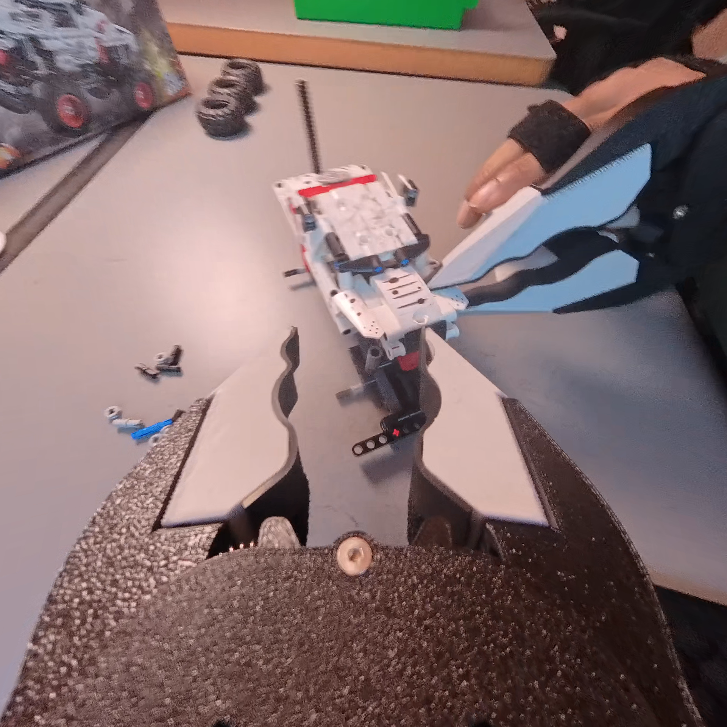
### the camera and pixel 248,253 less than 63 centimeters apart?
yep

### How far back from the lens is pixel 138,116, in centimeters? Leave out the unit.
39.1

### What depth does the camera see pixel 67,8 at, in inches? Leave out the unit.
11.8

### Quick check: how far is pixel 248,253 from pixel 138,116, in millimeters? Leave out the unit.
305

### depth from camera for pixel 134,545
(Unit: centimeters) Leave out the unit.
5.7

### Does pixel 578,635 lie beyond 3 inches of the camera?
nope

